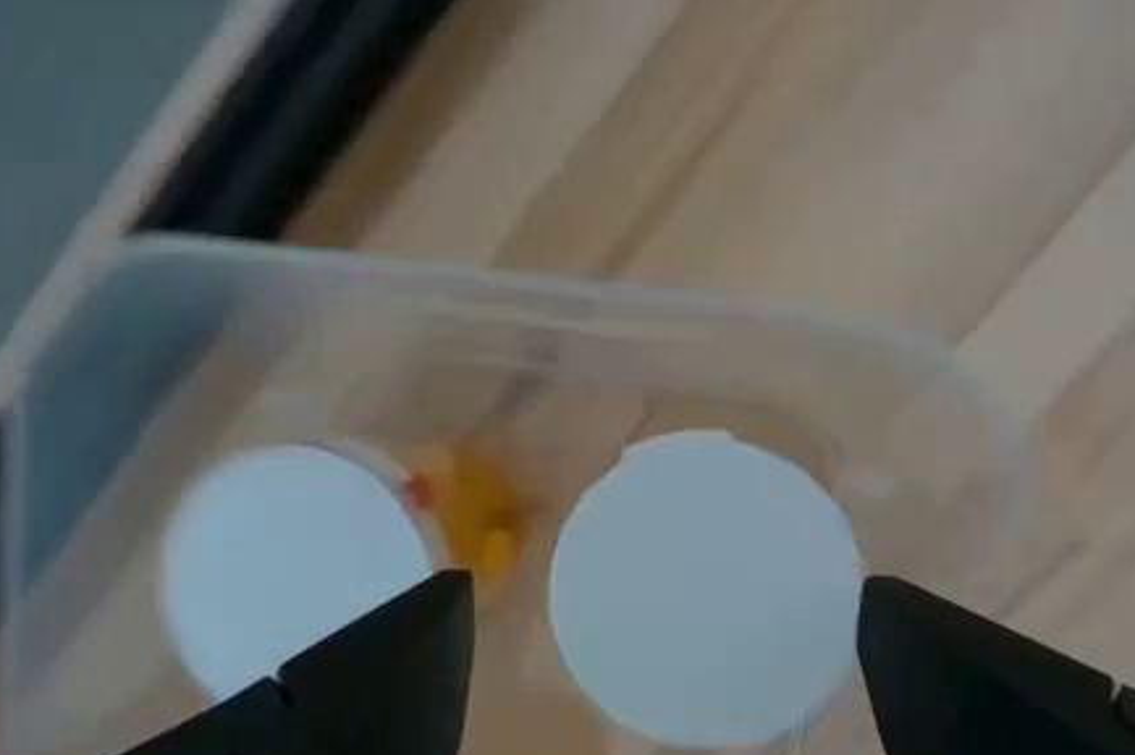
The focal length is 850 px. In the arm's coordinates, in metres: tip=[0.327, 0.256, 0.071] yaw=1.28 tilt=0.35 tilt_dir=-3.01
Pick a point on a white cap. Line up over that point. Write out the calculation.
White cap: pixel (709, 562)
Spot straight below the gripper: (688, 609)
Offset right in the picture ≈ 0.003 m
Offset up in the picture ≈ 0.007 m
Picture right, in the arm's axes = (cos(yaw), sin(yaw)) = (cos(1.28), sin(1.28)) = (0.287, 0.958)
Picture up, in the arm's axes = (-sin(yaw), cos(yaw)) = (-0.958, 0.287)
Move = offset right * picture right + offset up * picture up = 0.003 * (0.287, 0.958) + 0.007 * (-0.958, 0.287) = (-0.006, 0.005) m
Goal = tip + move = (0.327, 0.256) + (-0.006, 0.005) = (0.321, 0.261) m
Length of the move = sqrt((-0.006)^2 + 0.005^2) = 0.008 m
Lined up before the move (within 0.02 m)? 0.008 < 0.02, so yes
